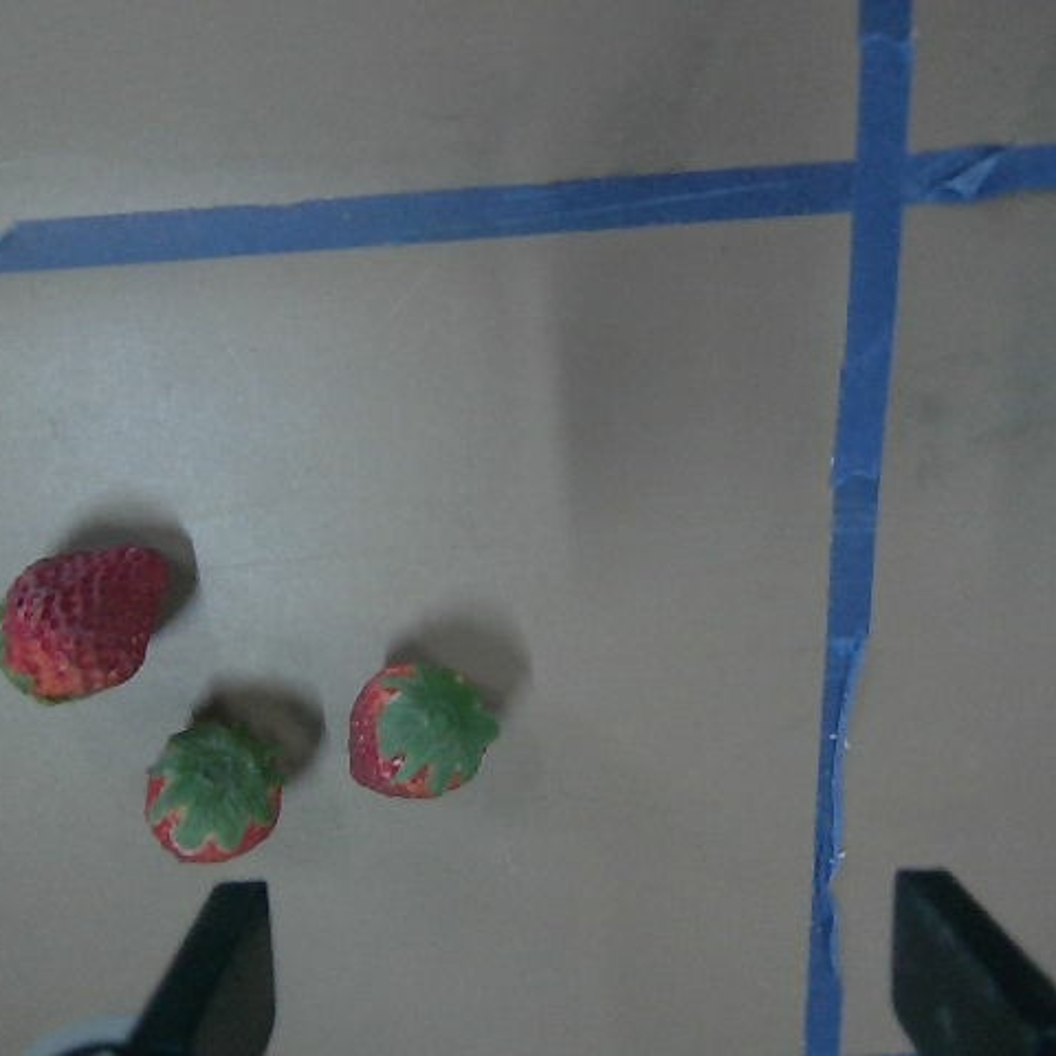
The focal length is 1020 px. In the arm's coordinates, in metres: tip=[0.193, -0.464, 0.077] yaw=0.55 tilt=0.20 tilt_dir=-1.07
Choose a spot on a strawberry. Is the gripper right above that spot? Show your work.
Strawberry: at (423, 731)
Where the gripper would land: (556, 669)
Error right in the picture ~ -0.028 m
Error up in the picture ~ 0.000 m
Picture right, in the arm's axes = (cos(yaw), sin(yaw)) = (cos(0.55), sin(0.55)) = (0.853, 0.523)
Picture up, in the arm's axes = (-sin(yaw), cos(yaw)) = (-0.523, 0.853)
Move = error right * picture right + error up * picture up = -0.028 * (0.853, 0.523) + 0.000 * (-0.523, 0.853) = (-0.024, -0.015) m
Target = tip + move = (0.193, -0.464) + (-0.024, -0.015) = (0.169, -0.479) m
Length of the move = sqrt((-0.024)**2 + (-0.015)**2) = 0.028 m
Lined up (within 0.02 m)? 0.028 >= 0.02, so no
